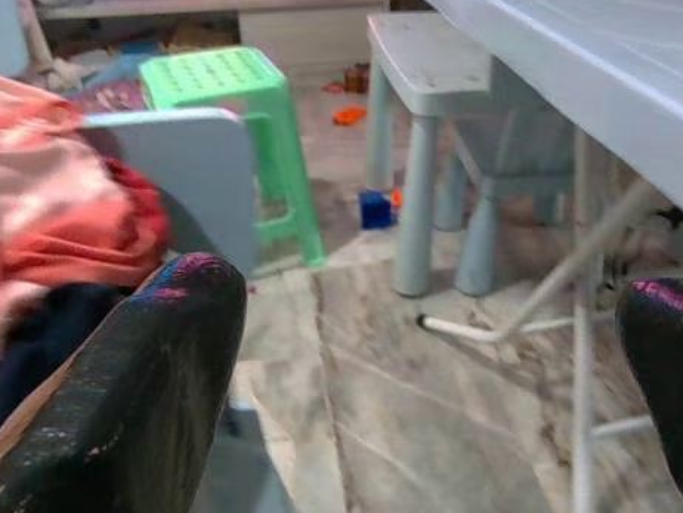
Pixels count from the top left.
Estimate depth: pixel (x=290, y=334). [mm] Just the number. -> 1230
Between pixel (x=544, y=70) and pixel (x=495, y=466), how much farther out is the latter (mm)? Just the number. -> 540
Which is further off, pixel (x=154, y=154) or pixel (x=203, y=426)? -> pixel (x=154, y=154)
